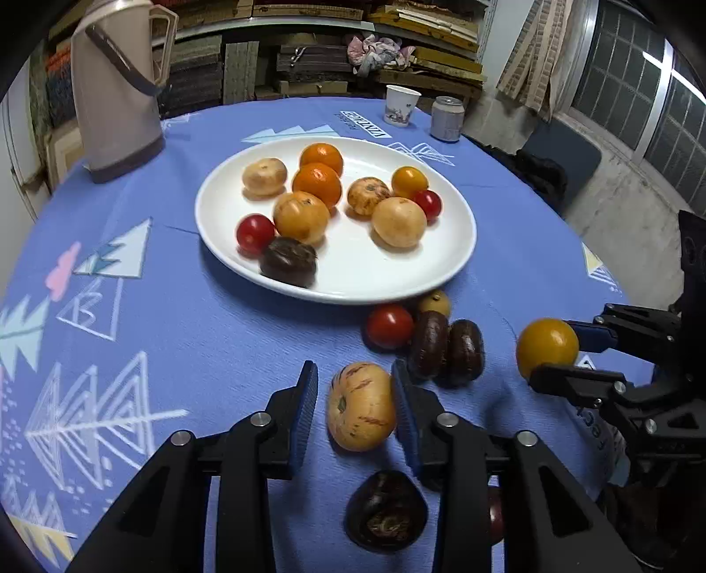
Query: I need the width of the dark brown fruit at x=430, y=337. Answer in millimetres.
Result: 20 mm
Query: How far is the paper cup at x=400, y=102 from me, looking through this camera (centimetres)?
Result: 43.0 cm
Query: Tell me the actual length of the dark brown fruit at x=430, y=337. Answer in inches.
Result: 1.6 in
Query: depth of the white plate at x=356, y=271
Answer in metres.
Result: 0.207 m
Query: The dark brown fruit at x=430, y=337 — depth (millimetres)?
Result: 146 mm
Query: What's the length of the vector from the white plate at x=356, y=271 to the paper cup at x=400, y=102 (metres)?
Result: 0.443 m
